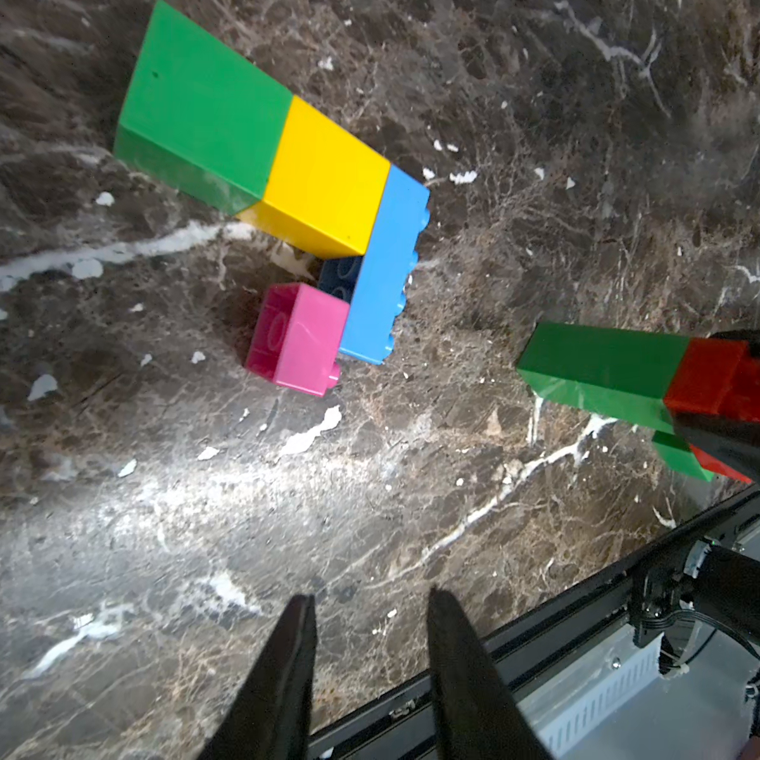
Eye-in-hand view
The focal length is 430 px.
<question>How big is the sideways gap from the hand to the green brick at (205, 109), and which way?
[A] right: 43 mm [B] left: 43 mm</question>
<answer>B</answer>
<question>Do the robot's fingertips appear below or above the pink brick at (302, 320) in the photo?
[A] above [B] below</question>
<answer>B</answer>
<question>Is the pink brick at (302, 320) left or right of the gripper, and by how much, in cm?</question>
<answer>left: 2.0 cm</answer>
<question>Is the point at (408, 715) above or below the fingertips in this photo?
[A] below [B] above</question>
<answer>A</answer>
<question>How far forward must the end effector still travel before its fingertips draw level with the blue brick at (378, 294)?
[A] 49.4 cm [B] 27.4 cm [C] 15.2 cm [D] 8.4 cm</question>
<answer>D</answer>
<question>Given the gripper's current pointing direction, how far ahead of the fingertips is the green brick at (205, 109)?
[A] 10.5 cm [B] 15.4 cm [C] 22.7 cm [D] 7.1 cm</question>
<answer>D</answer>
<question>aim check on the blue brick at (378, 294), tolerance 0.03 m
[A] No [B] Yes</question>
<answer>A</answer>
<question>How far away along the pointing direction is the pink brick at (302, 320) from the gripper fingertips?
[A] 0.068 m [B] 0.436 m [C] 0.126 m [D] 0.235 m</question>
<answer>A</answer>
